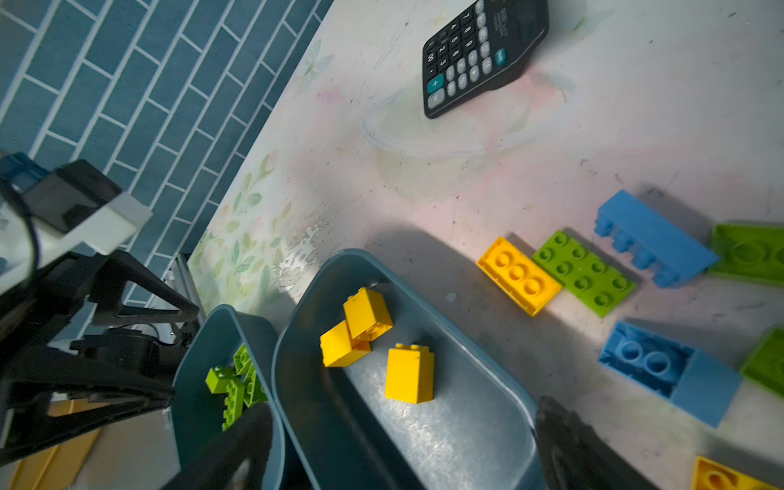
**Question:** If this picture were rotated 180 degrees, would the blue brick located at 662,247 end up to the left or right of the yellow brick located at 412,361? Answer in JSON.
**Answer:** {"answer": "left"}

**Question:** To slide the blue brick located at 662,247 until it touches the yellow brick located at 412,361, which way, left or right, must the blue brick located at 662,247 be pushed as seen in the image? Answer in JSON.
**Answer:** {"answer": "left"}

